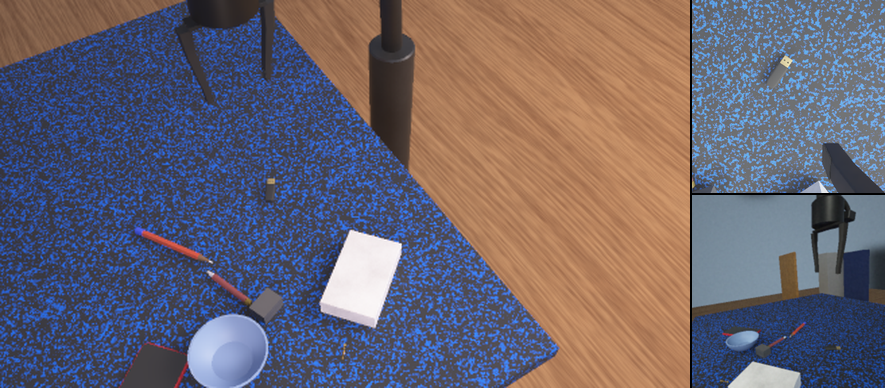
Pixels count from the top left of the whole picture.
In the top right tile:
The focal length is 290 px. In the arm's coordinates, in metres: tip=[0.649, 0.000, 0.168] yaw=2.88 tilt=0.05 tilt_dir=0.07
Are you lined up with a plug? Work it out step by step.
Plug: pixel (778, 72)
Where the gripper would land: (768, 72)
Offset right in the picture ≈ 0.013 m
Offset up in the picture ≈ 0.001 m
Picture right, in the arm's axes = (cos(yaw), sin(yaw)) = (cos(2.88), sin(2.88)) = (-0.966, 0.259)
Picture up, in the arm's axes = (-sin(yaw), cos(yaw)) = (-0.259, -0.966)
Move = offset right · picture right + offset up · picture up = 0.013 · (-0.966, 0.259) + 0.001 · (-0.259, -0.966) = (-0.013, 0.002) m
New position = tip + move = (0.649, 0.000) + (-0.013, 0.002) = (0.636, 0.002) m
Distance to move = √((-0.013)² + 0.002²) = 0.013 m
Lined up (within 0.02 m)? 0.013 < 0.02, so yes
